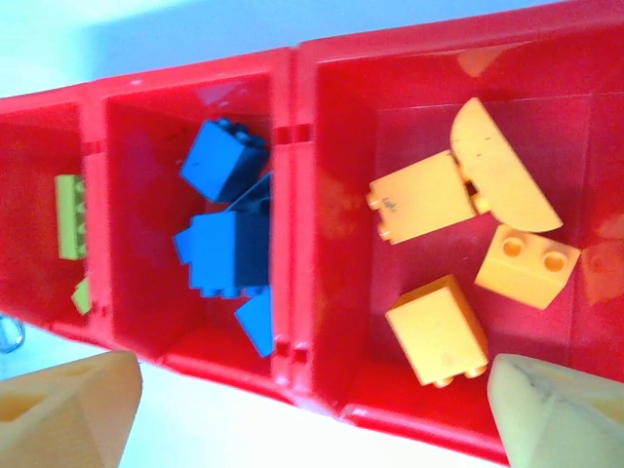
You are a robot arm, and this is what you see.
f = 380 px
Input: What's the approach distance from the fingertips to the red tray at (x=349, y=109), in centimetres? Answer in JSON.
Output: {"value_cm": 10.9}
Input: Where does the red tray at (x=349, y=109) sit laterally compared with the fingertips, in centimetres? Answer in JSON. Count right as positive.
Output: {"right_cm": 1.5}
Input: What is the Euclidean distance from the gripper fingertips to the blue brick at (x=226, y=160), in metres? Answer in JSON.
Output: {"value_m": 0.153}
